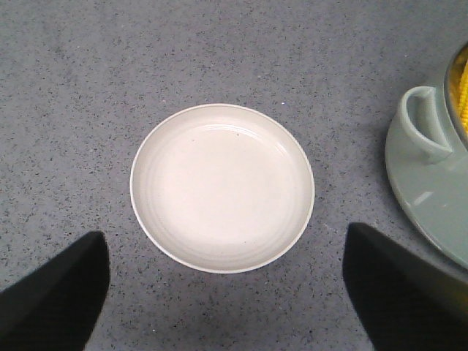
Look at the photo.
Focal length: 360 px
The approach-axis offset between the TCP and the white plate at (221, 178) is 27 cm.
